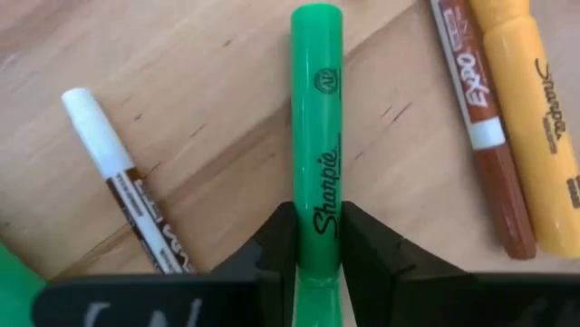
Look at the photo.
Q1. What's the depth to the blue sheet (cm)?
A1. I don't see any blue sheet in this image.

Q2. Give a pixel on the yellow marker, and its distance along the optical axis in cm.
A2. (x=535, y=127), 10.4 cm

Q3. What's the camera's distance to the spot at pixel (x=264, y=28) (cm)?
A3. 10.2 cm

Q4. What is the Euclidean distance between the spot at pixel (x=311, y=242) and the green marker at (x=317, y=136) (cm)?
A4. 3.2 cm

